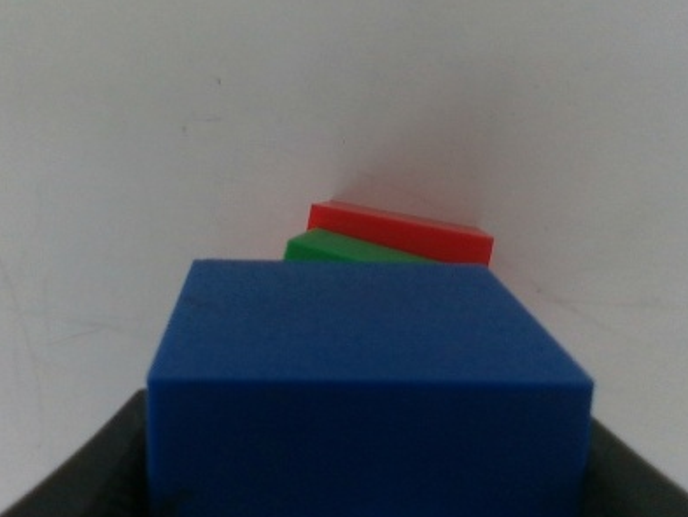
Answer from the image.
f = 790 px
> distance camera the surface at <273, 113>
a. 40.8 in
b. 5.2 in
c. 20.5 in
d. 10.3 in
d
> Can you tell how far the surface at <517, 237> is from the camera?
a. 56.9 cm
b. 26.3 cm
b
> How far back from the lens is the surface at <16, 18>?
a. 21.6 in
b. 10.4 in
b
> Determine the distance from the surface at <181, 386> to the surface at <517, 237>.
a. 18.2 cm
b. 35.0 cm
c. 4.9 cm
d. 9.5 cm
a
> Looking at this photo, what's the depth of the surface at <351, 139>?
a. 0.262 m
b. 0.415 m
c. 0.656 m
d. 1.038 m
a
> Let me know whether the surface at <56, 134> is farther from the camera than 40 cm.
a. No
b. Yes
a
